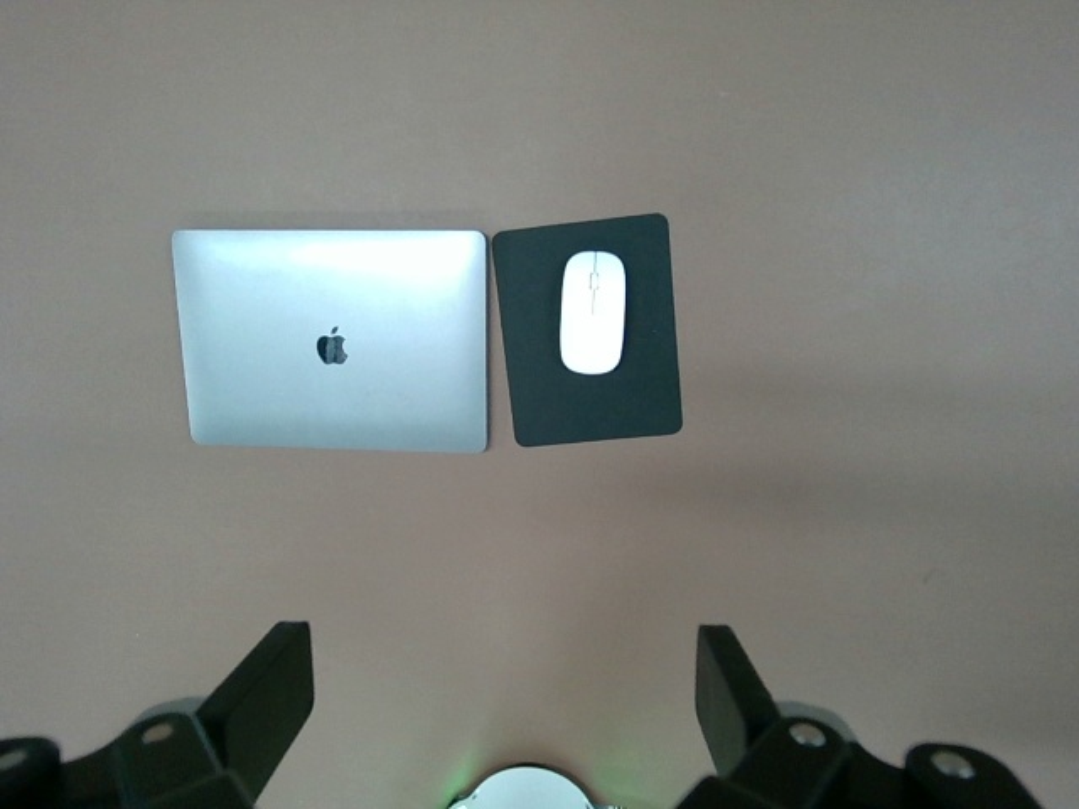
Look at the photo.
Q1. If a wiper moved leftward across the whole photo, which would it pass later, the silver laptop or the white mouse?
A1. the silver laptop

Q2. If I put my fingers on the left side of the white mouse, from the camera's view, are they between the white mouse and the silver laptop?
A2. yes

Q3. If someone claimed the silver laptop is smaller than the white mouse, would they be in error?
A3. yes

